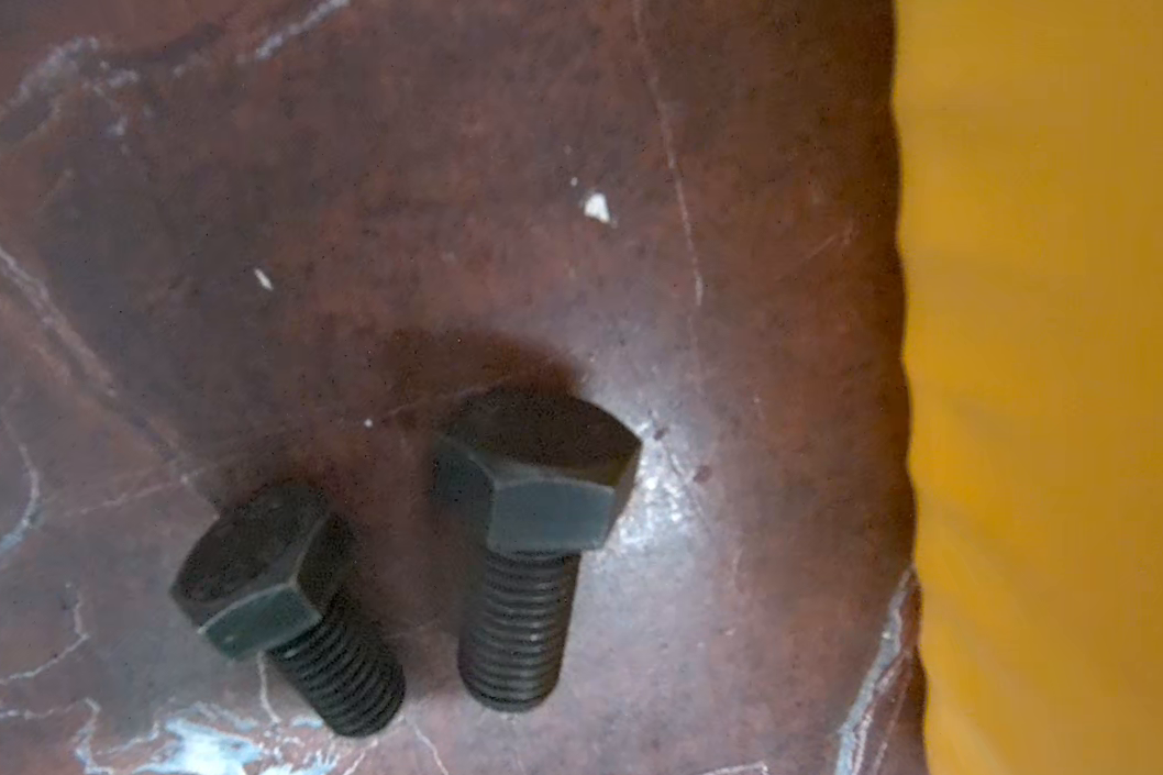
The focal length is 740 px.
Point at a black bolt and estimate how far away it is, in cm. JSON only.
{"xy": [261, 575], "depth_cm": 8.7}
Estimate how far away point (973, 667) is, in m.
0.10
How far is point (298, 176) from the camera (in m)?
0.09
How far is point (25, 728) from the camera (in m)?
0.12
